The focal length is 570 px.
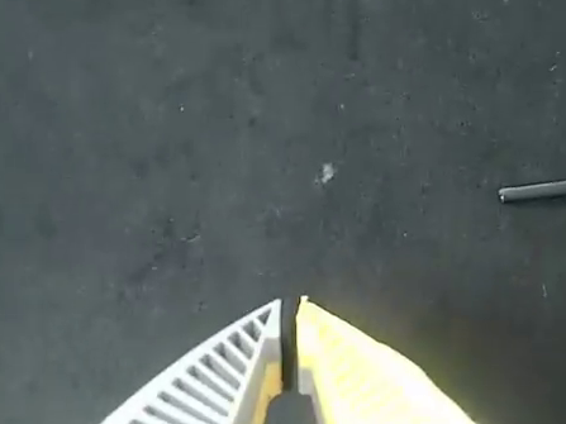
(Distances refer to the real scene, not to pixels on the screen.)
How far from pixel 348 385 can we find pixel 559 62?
0.479 ft

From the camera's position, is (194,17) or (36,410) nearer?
(36,410)

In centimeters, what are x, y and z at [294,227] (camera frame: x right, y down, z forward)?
(0.4, 0.5, 18.9)

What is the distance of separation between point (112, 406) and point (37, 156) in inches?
3.62

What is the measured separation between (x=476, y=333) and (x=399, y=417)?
0.301ft

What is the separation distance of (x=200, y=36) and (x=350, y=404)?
0.159 m

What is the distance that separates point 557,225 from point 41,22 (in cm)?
19.9

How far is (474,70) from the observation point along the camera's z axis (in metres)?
0.194

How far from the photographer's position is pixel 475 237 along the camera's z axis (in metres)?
0.179

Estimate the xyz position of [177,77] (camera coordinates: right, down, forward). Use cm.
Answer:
(-3.8, -4.8, 21.1)

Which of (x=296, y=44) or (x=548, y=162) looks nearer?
(x=548, y=162)

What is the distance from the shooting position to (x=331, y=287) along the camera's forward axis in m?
0.182

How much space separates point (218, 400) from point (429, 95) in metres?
0.136

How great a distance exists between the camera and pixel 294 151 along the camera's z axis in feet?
0.644

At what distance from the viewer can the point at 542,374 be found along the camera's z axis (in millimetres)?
165

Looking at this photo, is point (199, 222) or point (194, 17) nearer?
point (199, 222)

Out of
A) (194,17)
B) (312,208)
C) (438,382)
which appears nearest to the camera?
(438,382)

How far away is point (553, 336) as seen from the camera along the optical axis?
0.168m

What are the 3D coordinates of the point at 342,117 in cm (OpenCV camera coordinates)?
(2.0, -3.3, 19.7)

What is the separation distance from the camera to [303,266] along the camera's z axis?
0.608ft

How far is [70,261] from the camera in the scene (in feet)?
0.652

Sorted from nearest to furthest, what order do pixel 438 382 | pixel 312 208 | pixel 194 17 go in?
pixel 438 382 → pixel 312 208 → pixel 194 17

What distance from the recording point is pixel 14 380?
191 millimetres
